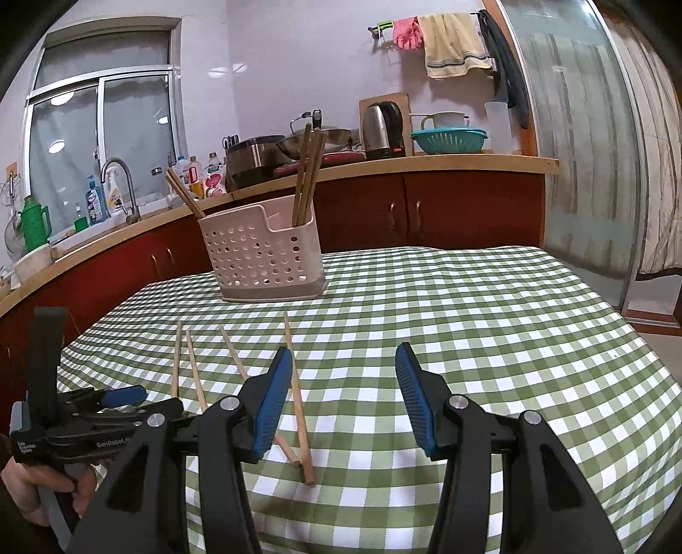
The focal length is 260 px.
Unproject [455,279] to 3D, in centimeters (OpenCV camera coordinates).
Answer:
(16.4, -1.2, 35.9)

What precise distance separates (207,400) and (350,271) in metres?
0.31

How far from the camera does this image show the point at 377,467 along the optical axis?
0.450 ft

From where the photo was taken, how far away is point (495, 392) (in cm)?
17.0

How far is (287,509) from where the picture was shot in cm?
11.3

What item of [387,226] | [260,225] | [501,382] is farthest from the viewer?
[387,226]

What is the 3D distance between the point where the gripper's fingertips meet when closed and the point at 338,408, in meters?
0.08

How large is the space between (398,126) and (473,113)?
459 mm

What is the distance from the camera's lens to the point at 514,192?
499 millimetres

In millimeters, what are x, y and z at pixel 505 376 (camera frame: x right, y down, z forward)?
(138, 75, 182)

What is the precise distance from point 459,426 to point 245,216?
346 millimetres

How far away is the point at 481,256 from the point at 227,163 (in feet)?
3.81

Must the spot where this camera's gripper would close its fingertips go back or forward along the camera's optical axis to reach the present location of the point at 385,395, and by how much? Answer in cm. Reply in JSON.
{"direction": "forward", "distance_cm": 6.4}

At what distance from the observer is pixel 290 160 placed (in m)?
1.14

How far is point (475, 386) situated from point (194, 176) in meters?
1.49

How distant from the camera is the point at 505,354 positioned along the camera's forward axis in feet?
0.67

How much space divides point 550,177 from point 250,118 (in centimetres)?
185.3

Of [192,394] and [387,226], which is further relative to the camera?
[387,226]

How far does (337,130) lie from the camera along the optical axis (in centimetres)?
91.0

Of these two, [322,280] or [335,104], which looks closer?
[322,280]

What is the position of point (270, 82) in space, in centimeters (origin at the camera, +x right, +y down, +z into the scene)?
(-45.9, -130.2, 122.9)

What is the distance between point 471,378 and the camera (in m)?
0.19

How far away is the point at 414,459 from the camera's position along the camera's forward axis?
13.7 cm

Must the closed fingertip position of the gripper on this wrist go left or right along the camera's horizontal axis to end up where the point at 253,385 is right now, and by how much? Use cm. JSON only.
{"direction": "left", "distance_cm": 3.5}

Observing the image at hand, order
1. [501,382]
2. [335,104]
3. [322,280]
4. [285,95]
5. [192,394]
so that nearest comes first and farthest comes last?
[501,382] → [192,394] → [322,280] → [335,104] → [285,95]

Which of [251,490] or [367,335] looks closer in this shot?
[251,490]

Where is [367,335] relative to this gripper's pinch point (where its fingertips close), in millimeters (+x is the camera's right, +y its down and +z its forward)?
(25, 14, 146)
